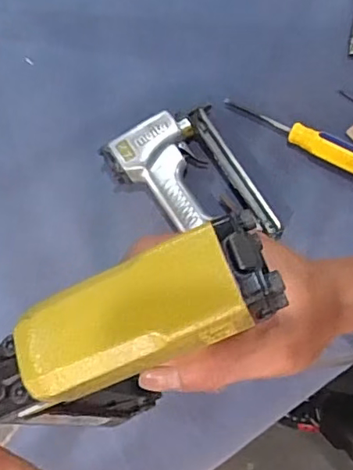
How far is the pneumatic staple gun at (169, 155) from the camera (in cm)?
61.0
